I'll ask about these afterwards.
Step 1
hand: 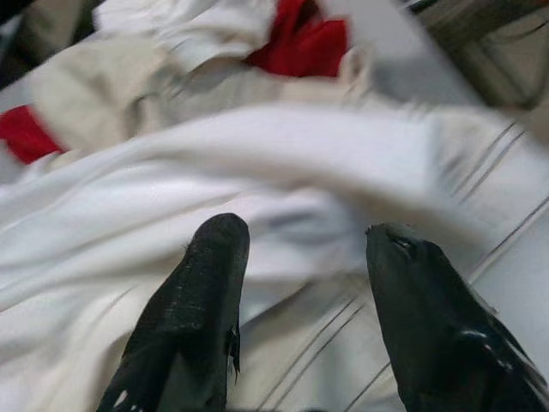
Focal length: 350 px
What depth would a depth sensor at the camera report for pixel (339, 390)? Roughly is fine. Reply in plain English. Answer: 160 millimetres from the camera.
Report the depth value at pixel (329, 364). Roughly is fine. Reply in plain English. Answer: About 164 millimetres.
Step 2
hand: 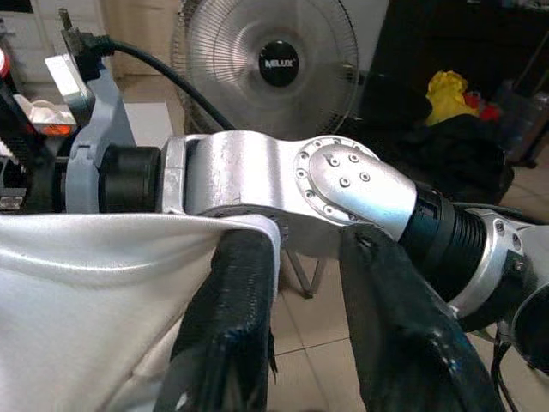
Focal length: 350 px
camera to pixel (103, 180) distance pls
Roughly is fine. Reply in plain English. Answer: Its depth is about 153 millimetres.
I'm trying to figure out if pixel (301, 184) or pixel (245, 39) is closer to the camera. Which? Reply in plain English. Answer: pixel (301, 184)
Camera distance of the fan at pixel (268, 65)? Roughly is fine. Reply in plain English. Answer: Around 763 millimetres.
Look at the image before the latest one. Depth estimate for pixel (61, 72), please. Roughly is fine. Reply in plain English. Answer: It's roughly 332 millimetres from the lens.
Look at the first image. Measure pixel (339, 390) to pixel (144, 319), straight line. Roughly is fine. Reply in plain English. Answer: Straight line: 127 millimetres.
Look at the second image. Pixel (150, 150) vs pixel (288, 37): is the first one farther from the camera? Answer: No.
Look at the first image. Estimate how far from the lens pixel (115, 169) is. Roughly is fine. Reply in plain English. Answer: It's roughly 156 millimetres from the lens.
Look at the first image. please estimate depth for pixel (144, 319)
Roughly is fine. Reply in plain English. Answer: Looks like 63 millimetres.
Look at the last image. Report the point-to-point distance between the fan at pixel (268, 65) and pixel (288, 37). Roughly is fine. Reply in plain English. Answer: It comes to 73 millimetres.
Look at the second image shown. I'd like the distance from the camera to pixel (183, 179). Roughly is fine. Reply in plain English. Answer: That's 158 millimetres.
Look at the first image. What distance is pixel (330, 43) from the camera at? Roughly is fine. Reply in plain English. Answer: Estimated at 278 millimetres.
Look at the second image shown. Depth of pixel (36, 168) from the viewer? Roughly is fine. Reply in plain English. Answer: Approximately 145 millimetres.
